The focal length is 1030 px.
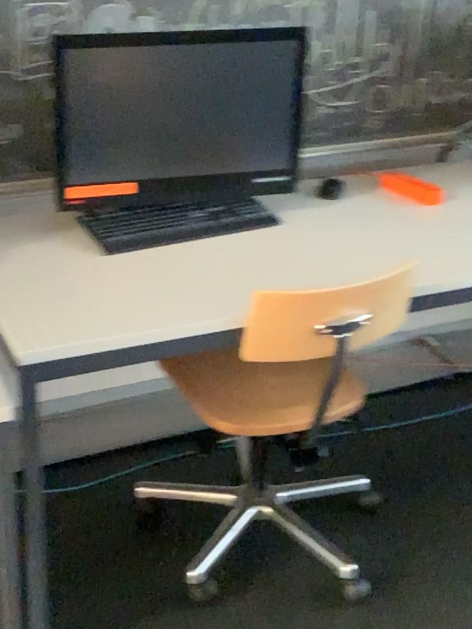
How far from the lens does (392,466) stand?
284 centimetres

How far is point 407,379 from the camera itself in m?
3.27

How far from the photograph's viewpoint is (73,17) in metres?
2.37

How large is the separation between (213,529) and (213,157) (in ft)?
2.96

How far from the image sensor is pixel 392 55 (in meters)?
2.80

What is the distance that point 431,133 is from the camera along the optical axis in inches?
116

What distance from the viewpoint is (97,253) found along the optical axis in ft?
7.27

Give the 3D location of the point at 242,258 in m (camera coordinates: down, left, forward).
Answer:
(-0.12, -0.01, 2.23)

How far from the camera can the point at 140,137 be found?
2282 millimetres

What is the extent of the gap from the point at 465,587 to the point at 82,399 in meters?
1.18

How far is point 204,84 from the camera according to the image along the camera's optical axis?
90.1 inches

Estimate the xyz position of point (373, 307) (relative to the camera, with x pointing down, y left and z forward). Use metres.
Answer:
(-0.02, -0.27, 2.04)

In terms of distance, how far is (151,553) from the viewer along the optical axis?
2456 mm

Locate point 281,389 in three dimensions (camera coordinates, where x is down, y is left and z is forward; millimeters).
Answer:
(161, -97, 2238)
